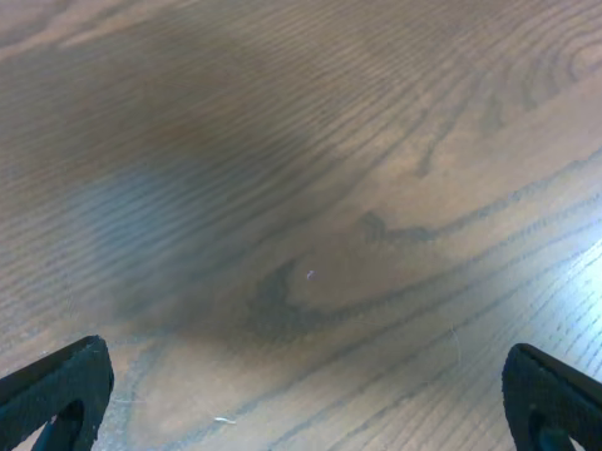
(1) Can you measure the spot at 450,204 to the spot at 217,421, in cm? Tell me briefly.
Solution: About 18.4 cm, straight-line.
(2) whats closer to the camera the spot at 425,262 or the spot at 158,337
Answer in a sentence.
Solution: The spot at 158,337 is the nearer one.
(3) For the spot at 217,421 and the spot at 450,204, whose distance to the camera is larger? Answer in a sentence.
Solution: The spot at 450,204, it's more distant.
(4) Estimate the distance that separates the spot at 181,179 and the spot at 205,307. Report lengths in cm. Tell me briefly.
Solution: Somewhere around 7.4 cm.
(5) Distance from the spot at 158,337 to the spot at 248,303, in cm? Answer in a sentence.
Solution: I get 4.7 cm.
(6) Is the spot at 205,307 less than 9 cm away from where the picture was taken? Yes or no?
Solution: no
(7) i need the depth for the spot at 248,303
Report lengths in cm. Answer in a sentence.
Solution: I'd estimate 21.5 cm.
